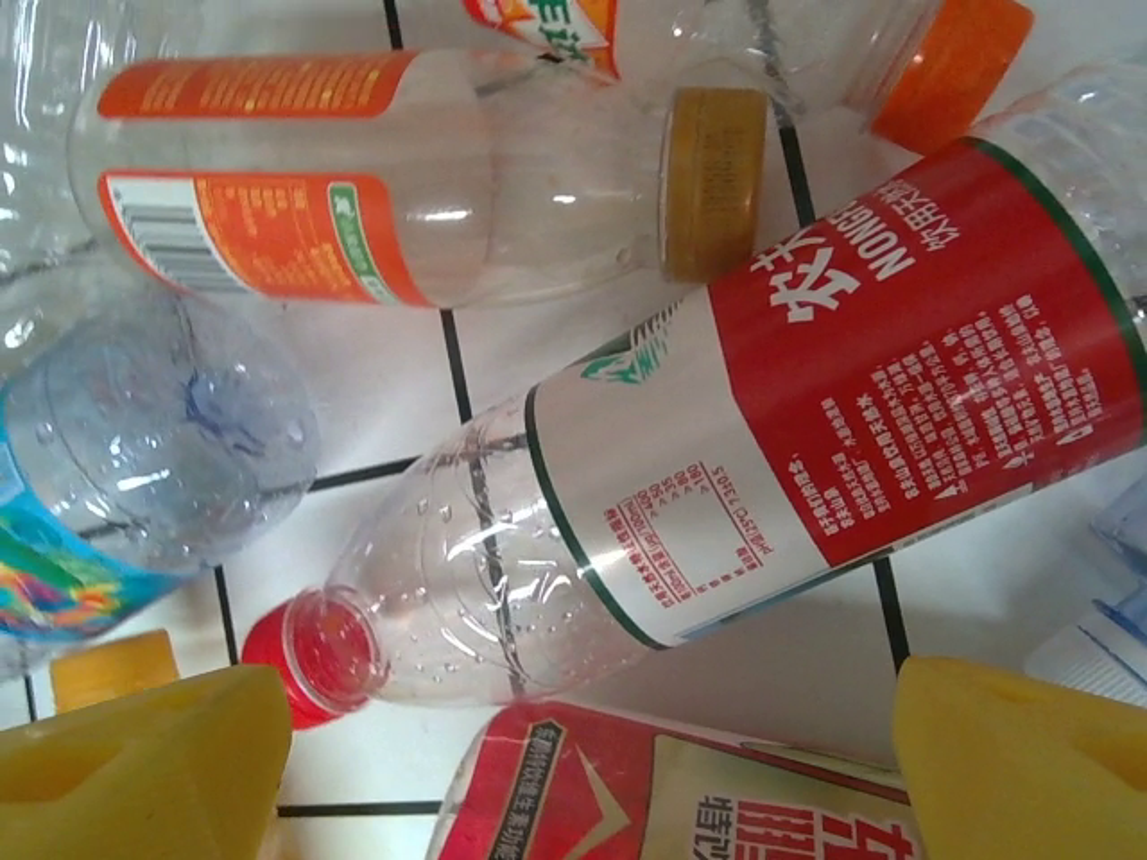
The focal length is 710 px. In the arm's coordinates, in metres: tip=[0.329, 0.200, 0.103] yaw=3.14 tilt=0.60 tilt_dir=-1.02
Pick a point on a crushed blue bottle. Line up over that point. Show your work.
Crushed blue bottle: pixel (142, 448)
Going straight down, the gripper lands at: (656, 633)
Error right in the image: about -0.122 m
Error up in the image: about 0.037 m
Image right, in the arm's axes = (cos(yaw), sin(yaw)) = (cos(3.14), sin(3.14)) = (-1.000, 0.002)
Image up, in the arm's axes = (-sin(yaw), cos(yaw)) = (-0.002, -1.000)
Move = error right * image right + error up * image up = -0.122 * (-1.000, 0.002) + 0.037 * (-0.002, -1.000) = (0.122, -0.037) m
Goal = tip + move = (0.329, 0.200) + (0.122, -0.037) = (0.451, 0.163) m
Distance to move = sqrt(0.122^2 + (-0.037)^2) = 0.127 m
Lined up before the move (within 0.02 m)? 0.127 >= 0.02, so no
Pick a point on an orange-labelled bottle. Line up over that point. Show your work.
Orange-labelled bottle: pixel (271, 180)
Going straight down, the gripper lands at: (656, 633)
Error right in the image: about -0.078 m
Error up in the image: about 0.092 m
Image right, in the arm's axes = (cos(yaw), sin(yaw)) = (cos(3.14), sin(3.14)) = (-1.000, 0.002)
Image up, in the arm's axes = (-sin(yaw), cos(yaw)) = (-0.002, -1.000)
Move = error right * image right + error up * image up = -0.078 * (-1.000, 0.002) + 0.092 * (-0.002, -1.000) = (0.078, -0.092) m
Goal = tip + move = (0.329, 0.200) + (0.078, -0.092) = (0.407, 0.108) m
Distance to move = sqrt(0.078^2 + (-0.092)^2) = 0.121 m
Lined up before the move (within 0.02 m)? 0.121 >= 0.02, so no
